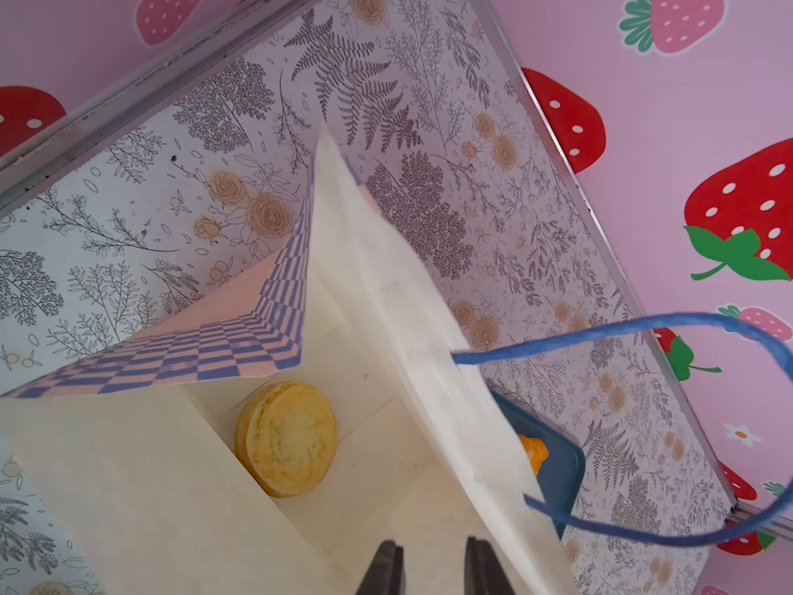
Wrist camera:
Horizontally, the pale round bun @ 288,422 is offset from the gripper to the left.
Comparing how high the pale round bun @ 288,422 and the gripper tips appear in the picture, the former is higher.
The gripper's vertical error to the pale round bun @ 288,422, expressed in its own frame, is 0.126 m down.
